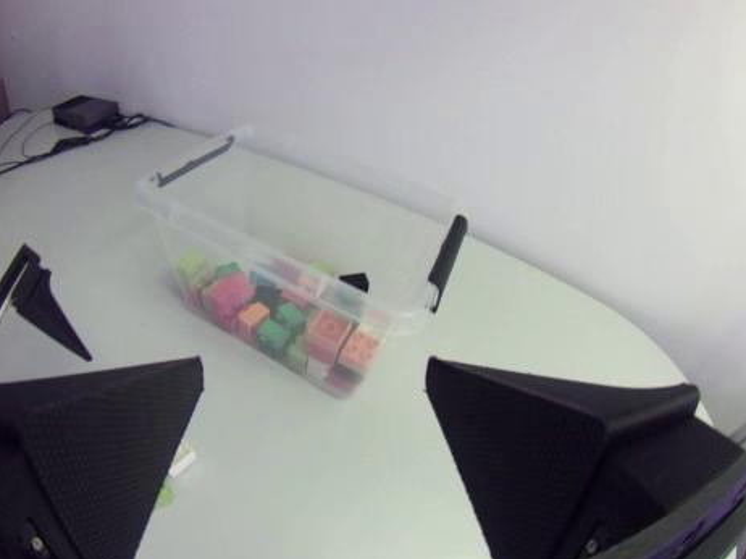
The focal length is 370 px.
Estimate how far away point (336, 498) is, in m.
0.29
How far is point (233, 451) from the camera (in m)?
0.32
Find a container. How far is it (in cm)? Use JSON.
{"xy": [310, 243], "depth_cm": 46.1}
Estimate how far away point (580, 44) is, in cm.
35.0
